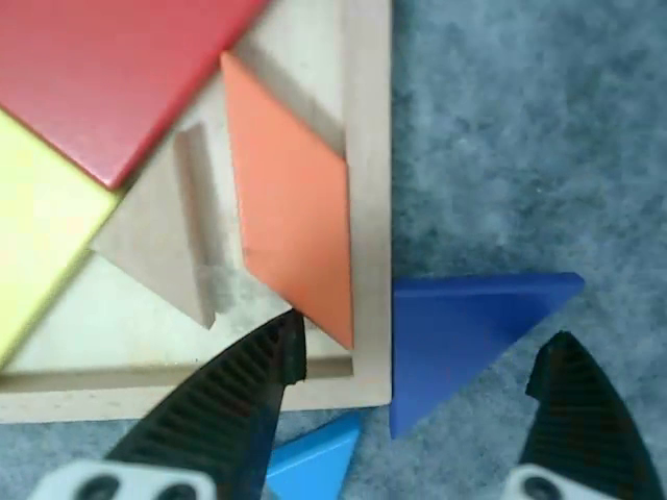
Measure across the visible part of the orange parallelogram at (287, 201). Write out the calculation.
True size ≈ 2.8 cm
Edge pixels: (237, 208), (348, 194)
Size in pixels = √((348 − 237)² + (208 − 194)²) = 112 px
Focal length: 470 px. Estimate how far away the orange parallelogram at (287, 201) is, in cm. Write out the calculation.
Depth = focal length × true size ÷ size in pixels = 470 × 2.8 ÷ 112 = 11.8 cm
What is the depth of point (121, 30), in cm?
10.8
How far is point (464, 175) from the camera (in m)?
0.118
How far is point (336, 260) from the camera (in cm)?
12.4
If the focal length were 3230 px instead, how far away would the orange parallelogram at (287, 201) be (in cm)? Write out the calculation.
Depth = focal length × true size ÷ size in pixels = 3230 × 2.8 ÷ 112 = 80.8 cm
